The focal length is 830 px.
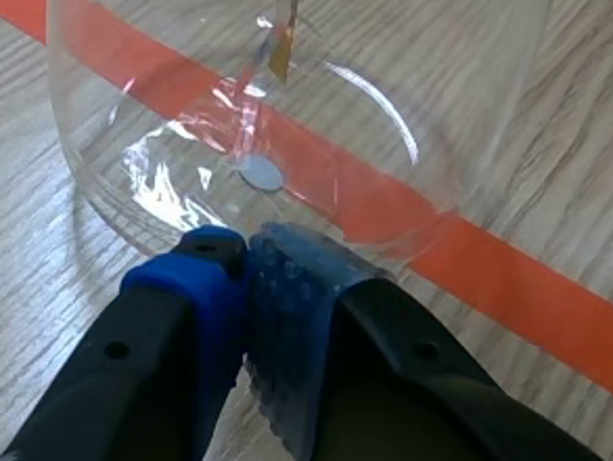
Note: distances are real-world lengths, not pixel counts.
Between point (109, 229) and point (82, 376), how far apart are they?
0.096 m

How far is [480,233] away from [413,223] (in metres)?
0.021

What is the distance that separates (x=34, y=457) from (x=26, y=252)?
10.8 centimetres

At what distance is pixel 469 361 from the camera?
0.094 meters

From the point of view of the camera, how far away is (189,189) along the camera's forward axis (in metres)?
0.151

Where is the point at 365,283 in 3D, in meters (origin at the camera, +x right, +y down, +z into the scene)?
(0.007, 0.007, 0.106)

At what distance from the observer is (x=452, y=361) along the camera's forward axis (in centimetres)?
9.3

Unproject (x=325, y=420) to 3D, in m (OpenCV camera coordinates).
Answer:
(0.002, 0.025, 0.109)

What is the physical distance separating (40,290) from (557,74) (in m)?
0.145

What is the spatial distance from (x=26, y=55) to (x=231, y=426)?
11.5 cm

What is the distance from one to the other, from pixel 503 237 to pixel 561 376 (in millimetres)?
34

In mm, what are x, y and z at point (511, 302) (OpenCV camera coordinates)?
(42, 15, 181)

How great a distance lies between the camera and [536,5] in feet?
0.519

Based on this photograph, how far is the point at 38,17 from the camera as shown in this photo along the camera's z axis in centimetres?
21.7

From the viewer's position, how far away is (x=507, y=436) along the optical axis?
0.260 ft

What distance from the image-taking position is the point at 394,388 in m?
0.091

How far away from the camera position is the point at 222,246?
122mm

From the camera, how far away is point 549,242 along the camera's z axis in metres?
0.192
